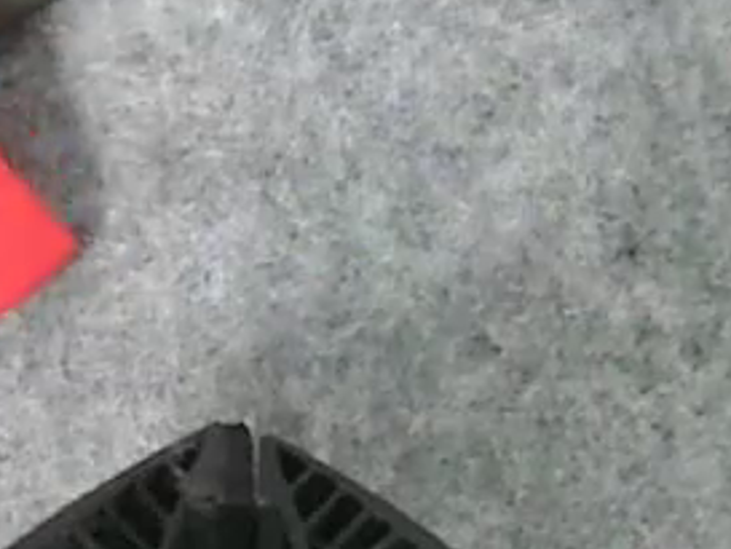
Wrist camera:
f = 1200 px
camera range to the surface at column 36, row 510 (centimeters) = 13.7
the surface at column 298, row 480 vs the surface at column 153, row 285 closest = surface at column 298, row 480
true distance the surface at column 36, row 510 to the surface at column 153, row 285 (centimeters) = 2.9
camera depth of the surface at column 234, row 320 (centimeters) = 13.9
